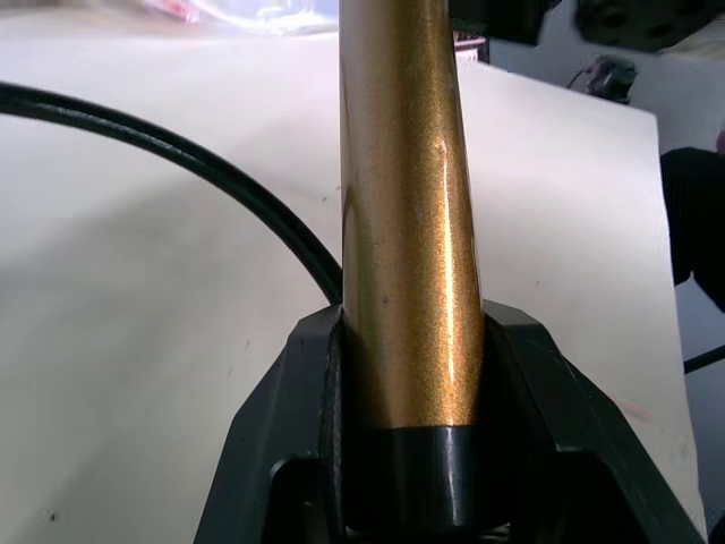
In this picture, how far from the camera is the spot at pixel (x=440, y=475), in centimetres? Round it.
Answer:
About 6 cm.
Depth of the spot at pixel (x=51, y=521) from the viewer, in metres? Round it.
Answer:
About 0.11 m.
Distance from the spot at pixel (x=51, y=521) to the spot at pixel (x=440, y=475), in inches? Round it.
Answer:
About 4 in.
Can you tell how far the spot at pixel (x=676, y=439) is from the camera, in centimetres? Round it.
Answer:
About 15 cm.
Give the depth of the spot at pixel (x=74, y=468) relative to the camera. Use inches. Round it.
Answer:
About 5 in.
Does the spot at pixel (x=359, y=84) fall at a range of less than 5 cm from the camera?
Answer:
No.
